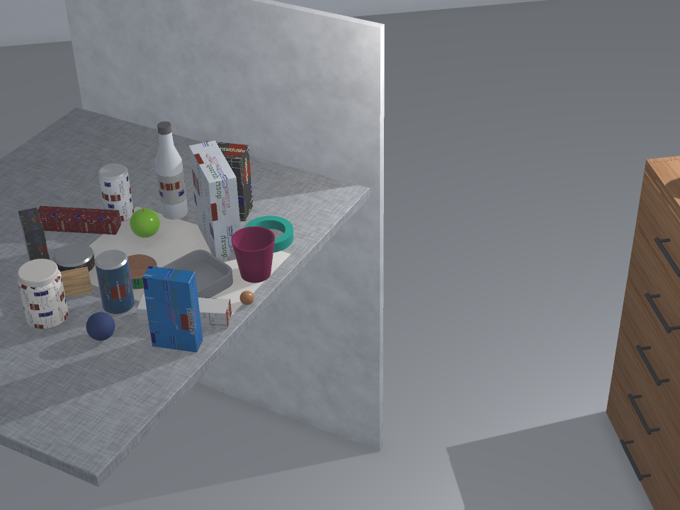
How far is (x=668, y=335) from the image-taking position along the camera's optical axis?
2.882 meters

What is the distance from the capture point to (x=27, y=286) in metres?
2.305

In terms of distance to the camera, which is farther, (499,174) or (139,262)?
(499,174)

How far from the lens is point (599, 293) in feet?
12.765

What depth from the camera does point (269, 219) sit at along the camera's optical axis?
262.5 cm

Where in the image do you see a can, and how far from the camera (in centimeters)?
(116,190), 261.5 centimeters

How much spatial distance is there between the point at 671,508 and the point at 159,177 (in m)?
1.541

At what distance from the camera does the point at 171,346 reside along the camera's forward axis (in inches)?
90.65

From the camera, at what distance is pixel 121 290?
2364mm

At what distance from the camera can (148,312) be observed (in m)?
2.264

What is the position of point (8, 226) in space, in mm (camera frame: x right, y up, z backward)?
(-757, 65, -2666)

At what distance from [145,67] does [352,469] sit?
1.236 m

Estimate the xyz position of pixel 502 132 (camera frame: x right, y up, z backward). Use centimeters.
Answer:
(66.1, 49.7, -475.4)

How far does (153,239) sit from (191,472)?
923 mm

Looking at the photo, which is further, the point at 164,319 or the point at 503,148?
the point at 503,148

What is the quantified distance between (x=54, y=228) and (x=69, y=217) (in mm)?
50

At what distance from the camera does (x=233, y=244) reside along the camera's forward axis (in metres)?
2.433
